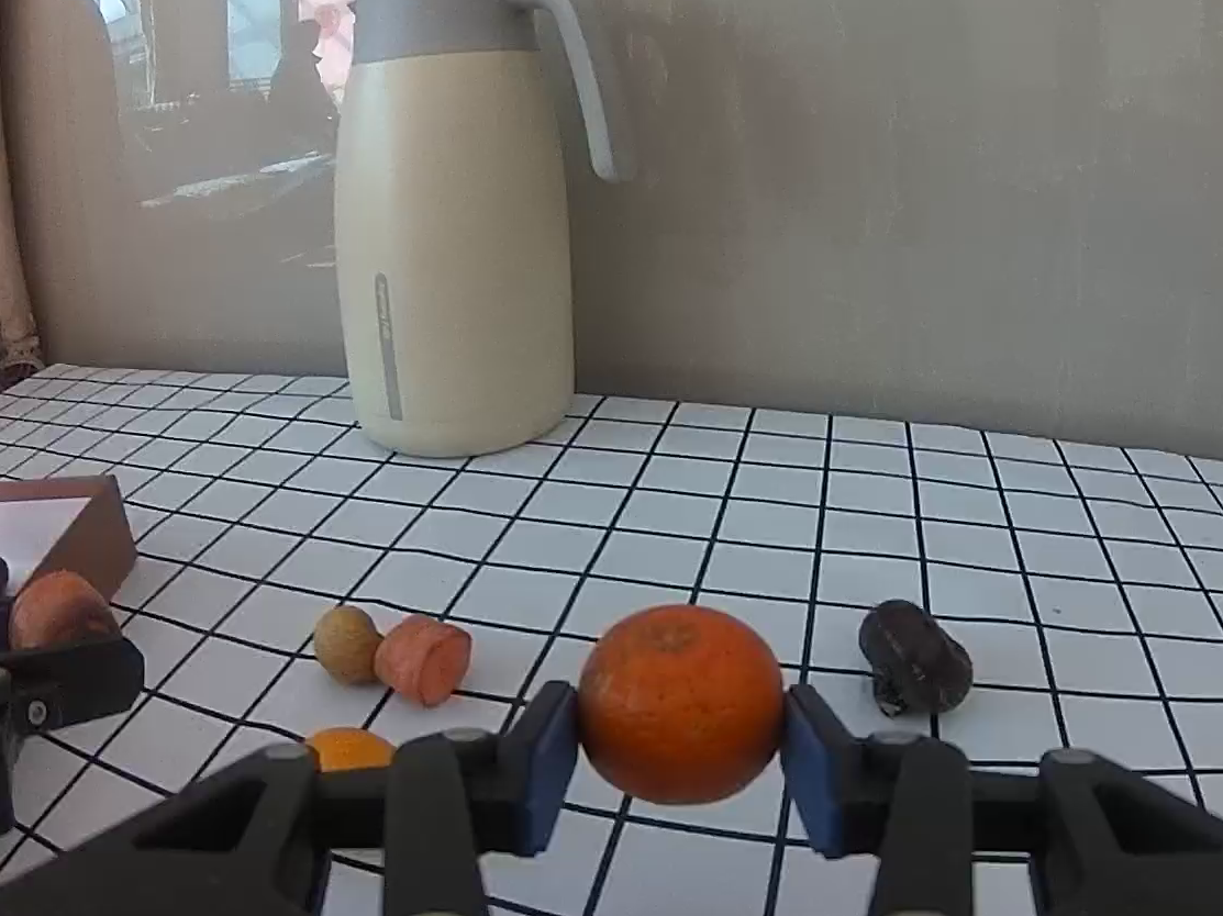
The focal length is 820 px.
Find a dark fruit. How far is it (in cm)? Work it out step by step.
Pixel: (916, 670)
Edge pixels: (900, 598), (932, 716)
Size in pixels = sqrt((932 - 900)^2 + (716 - 598)^2) = 122 px
Physical size: about 4.0 cm
Distance = focal length * physical size / size in pixels = 820 * 4.0 / 122 = 26.9 cm
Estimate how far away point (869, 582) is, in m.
0.338
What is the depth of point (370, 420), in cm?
43.4
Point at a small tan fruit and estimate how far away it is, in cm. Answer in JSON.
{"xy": [345, 641], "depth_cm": 26.4}
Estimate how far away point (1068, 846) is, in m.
0.070
